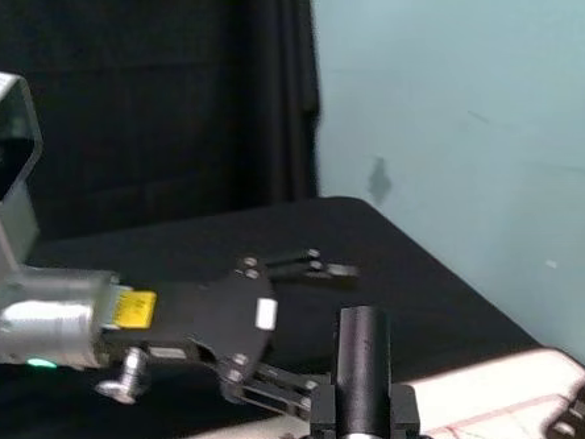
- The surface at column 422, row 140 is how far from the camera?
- approx. 631 mm
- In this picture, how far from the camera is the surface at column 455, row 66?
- approx. 546 mm
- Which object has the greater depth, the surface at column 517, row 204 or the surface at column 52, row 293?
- the surface at column 517, row 204
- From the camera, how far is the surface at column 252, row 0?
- approx. 904 mm
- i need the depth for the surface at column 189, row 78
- approx. 932 mm
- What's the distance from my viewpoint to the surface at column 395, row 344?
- approx. 481 mm
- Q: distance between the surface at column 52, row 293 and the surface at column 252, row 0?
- approx. 733 mm
